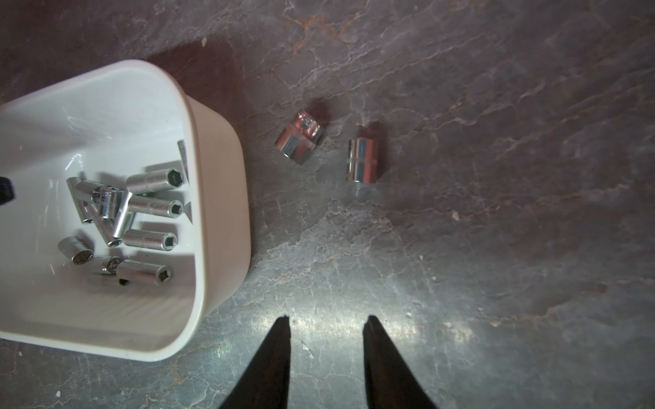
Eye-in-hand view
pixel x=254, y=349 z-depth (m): 0.19
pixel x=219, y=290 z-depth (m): 0.14
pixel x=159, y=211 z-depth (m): 0.20
